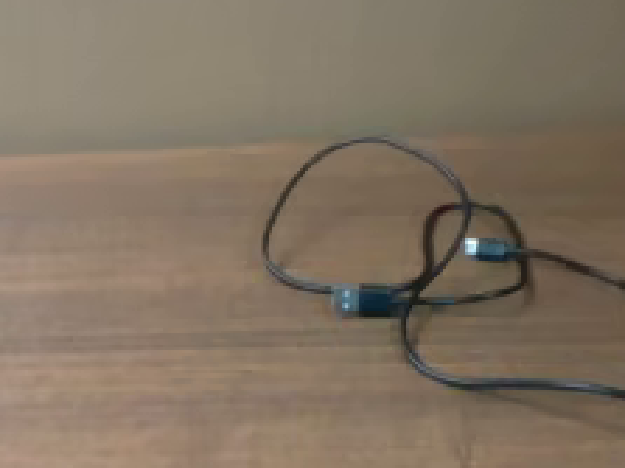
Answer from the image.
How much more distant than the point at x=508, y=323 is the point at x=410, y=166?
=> 0.151 meters
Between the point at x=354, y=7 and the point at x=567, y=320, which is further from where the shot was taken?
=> the point at x=354, y=7
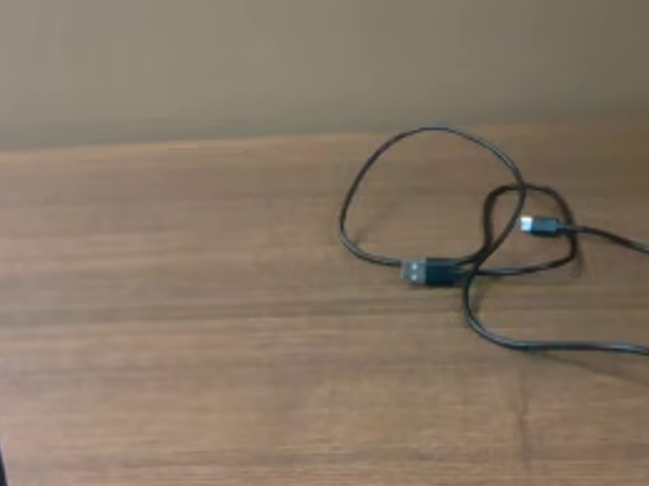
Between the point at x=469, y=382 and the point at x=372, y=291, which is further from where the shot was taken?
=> the point at x=372, y=291
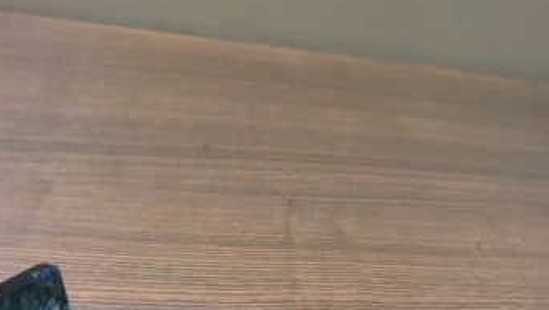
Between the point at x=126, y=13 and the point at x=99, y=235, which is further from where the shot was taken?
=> the point at x=126, y=13
